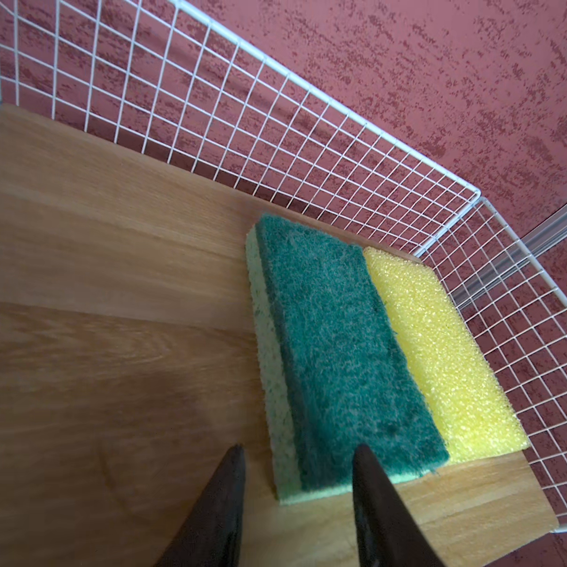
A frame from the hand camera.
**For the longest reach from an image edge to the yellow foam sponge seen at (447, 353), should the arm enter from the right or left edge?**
left

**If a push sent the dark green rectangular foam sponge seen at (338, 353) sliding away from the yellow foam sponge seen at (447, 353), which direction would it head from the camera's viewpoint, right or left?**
left

